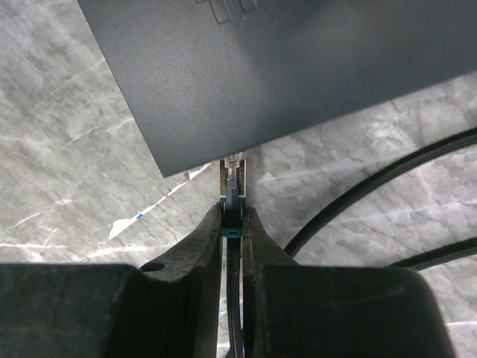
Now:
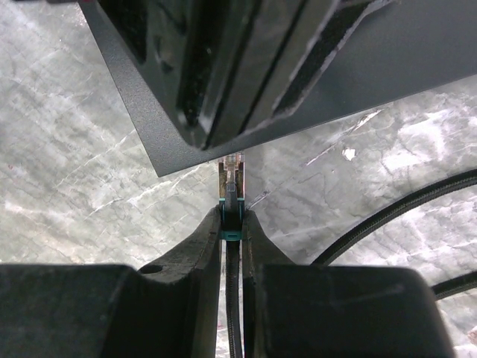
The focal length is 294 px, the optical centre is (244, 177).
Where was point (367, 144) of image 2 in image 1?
hidden
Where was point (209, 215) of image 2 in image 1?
on the gripper
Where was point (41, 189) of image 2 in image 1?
[18, 114]
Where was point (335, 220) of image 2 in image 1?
[332, 163]
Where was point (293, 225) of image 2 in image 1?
[284, 167]
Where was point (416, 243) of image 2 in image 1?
[422, 197]
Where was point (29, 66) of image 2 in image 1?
out of view
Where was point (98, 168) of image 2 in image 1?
[77, 92]
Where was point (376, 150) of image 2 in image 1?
hidden
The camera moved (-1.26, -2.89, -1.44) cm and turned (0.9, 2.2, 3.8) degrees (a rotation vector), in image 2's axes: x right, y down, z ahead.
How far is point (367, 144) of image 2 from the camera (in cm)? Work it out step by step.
In image 1: hidden, so can't triangulate
Depth ~ 13.7 cm
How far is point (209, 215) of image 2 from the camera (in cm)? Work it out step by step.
In image 1: it moves with the camera, so can't triangulate
Depth ~ 12.6 cm
